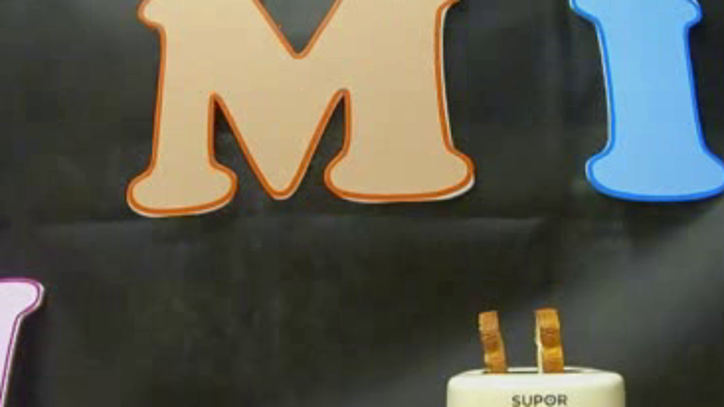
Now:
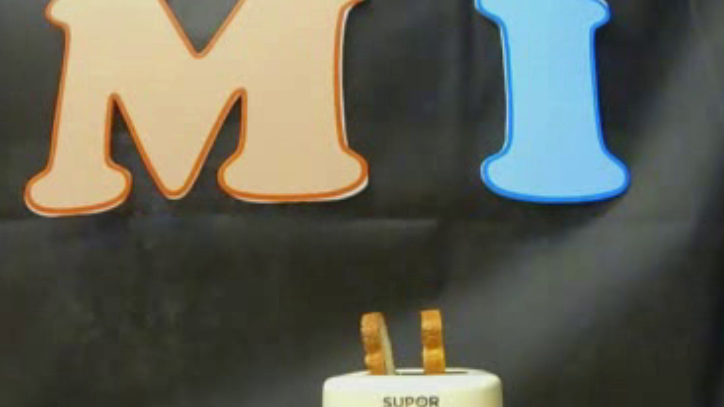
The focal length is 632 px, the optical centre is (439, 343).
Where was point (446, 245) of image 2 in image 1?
[553, 244]
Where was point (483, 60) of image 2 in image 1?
[582, 59]
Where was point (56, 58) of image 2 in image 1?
[152, 59]
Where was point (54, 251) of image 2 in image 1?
[156, 252]
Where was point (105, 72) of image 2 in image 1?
[204, 73]
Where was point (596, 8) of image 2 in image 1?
[688, 7]
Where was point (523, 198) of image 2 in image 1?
[628, 197]
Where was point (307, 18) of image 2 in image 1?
[405, 18]
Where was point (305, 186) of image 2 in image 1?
[412, 186]
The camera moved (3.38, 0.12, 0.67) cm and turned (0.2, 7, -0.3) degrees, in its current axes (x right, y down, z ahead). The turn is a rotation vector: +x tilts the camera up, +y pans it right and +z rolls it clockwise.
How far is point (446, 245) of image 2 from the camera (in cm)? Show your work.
Same point in image 1: (553, 244)
Lens distortion: too large to triangulate
Depth ~ 66.0 cm
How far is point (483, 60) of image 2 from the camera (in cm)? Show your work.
Same point in image 1: (582, 59)
Lens distortion: too large to triangulate
Depth ~ 63.7 cm
